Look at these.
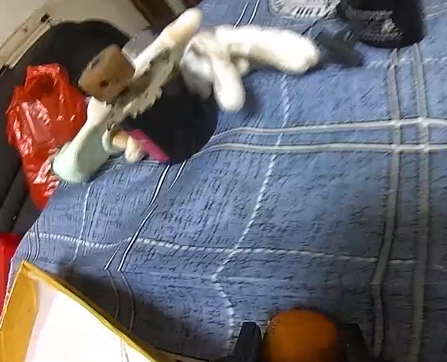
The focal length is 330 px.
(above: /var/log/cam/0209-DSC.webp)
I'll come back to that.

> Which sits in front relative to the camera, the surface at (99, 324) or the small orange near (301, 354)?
The small orange near (301, 354) sits closer.
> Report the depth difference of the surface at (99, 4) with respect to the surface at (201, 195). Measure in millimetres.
1112 mm more distance.
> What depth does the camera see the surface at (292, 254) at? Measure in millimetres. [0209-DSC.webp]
The surface at (292, 254) sits about 140 mm away.
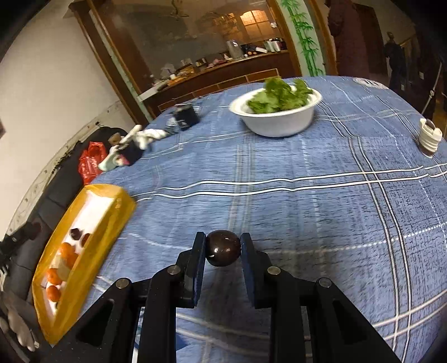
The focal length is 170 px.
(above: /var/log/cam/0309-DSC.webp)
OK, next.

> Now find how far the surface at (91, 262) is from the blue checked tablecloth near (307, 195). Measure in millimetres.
That's roughly 288 mm.
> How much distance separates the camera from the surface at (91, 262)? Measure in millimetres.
178 mm from the camera.
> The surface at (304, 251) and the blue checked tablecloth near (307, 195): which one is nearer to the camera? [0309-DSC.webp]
That's the surface at (304, 251).
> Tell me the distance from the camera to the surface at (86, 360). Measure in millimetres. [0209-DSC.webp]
Maybe 175 mm.
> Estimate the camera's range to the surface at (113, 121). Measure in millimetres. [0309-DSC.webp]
About 1394 mm from the camera.
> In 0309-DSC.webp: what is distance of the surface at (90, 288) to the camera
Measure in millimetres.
It's roughly 167 mm from the lens.
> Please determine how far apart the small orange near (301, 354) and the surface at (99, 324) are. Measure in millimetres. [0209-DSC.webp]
Somewhere around 141 mm.
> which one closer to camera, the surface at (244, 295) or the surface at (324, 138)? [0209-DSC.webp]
It looks like the surface at (244, 295) is nearer.
